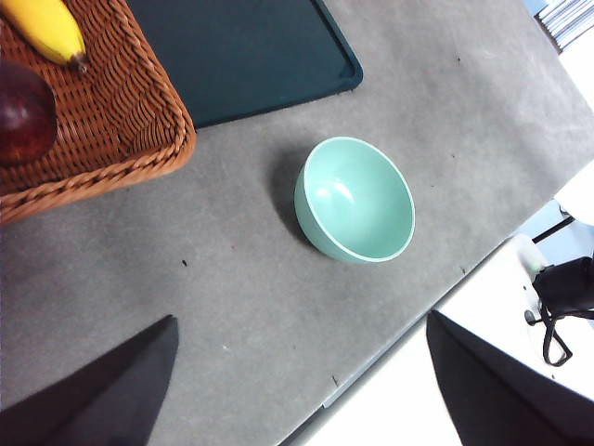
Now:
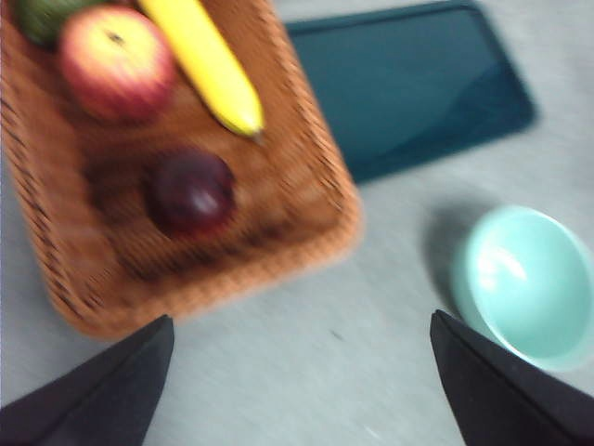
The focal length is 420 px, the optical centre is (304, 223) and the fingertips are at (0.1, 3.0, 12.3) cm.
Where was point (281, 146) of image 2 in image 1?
[109, 76]
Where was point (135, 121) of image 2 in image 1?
out of view
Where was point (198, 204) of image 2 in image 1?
[10, 114]
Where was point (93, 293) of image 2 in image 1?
out of view
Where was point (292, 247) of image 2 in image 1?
[124, 163]
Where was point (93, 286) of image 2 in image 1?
out of view
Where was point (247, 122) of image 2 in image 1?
[67, 47]
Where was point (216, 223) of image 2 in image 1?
[33, 136]
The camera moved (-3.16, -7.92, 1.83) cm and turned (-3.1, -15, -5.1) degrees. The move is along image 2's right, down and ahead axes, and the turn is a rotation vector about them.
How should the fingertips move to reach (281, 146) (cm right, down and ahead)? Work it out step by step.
Match in image 1: (109, 76)
Lens distortion: small
Corrected for the turn = (109, 76) rotated by (3.1, 15, 5.1) degrees = (242, 51)
Disparity in y = 51 - 146 = -95 px
Pixels from centre = 51 - 223 = -172 px
Depth = (focal length × move down - pixels from centre × move ahead) / disparity = (420 × (-7.92) - (-172) × 1.83) / (-95) = (-3326.4 - (-314.76)) / (-95) = -3011.64 / (-95) = 31.7 cm
Right of the camera = (x - centre x) × depth / focal length = (281 - 304) × 31.7 / 420 = -1.7 cm
Down from the camera = (y - centre y) × depth / focal length = (146 - 223) × 31.7 / 420 = -5.8 cm
From the fingertips = (right, down, depth) - fingertips = (-1.7, -5.8, 31.7) - (0.1, 3.0, 12.3) = (-1.8, -8.8, 19.4) cm
Between the fingers? no
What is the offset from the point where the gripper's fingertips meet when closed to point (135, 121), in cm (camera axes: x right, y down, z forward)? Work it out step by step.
Match in image 1: out of view, so can't triangulate
Depth by eye ≈ 29.4 cm
Right of the camera = (x - centre x) × depth / focal length = (135 - 304) × 29.4 / 420 = -11.8 cm
Down from the camera = (y - centre y) × depth / focal length = (121 - 223) × 29.4 / 420 = -7.1 cm
From the fingertips = (right, down, depth) - fingertips = (-11.8, -7.1, 29.4) - (0.1, 3.0, 12.3) = (-11.9, -10.1, 17.1) cm
Between the fingers? no
